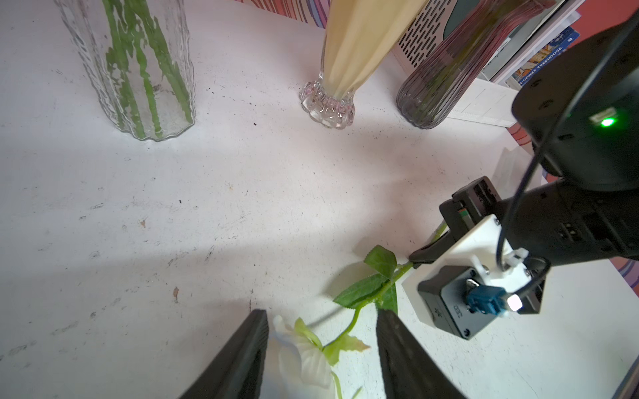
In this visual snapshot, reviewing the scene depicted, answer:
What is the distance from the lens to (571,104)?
113mm

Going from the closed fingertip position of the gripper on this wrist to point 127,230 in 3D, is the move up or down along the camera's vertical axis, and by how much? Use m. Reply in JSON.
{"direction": "up", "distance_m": 0.025}

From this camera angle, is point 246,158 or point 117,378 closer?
point 117,378

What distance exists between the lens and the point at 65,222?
0.543 ft

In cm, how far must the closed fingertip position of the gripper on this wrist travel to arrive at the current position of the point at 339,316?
12.5

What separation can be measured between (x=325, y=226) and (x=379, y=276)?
0.074m

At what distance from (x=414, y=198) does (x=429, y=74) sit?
21.9 cm

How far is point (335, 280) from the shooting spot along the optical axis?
222mm

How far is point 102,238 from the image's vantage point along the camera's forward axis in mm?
169

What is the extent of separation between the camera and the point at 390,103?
0.440 metres

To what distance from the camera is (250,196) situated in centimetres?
23.2

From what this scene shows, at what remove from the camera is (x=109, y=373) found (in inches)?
5.44

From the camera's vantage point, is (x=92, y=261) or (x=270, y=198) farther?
(x=270, y=198)

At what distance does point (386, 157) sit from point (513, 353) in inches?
10.88

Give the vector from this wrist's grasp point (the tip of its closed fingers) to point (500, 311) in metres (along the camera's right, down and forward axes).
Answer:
(0.108, 0.015, 0.039)

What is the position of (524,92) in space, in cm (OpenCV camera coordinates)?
(12.7, -6.0, 13.9)

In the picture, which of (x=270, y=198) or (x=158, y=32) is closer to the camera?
(x=158, y=32)

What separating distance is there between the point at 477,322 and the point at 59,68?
41.7cm

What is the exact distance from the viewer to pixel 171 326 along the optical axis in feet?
0.524

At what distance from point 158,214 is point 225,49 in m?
0.260

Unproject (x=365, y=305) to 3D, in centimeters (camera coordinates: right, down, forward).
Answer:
(4.4, 10.0, 21.9)

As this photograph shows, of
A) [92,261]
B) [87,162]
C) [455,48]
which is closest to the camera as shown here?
[92,261]

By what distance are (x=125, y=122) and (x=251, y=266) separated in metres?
0.167

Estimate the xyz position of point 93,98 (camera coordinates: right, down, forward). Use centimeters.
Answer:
(-22.4, -9.0, 21.9)

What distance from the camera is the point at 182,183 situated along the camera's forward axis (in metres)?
0.212

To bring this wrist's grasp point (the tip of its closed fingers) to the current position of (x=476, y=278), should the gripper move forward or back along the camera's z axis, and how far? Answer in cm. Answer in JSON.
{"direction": "forward", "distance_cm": 5.4}

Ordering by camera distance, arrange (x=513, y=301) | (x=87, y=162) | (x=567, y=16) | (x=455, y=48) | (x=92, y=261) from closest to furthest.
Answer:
(x=513, y=301)
(x=92, y=261)
(x=87, y=162)
(x=455, y=48)
(x=567, y=16)
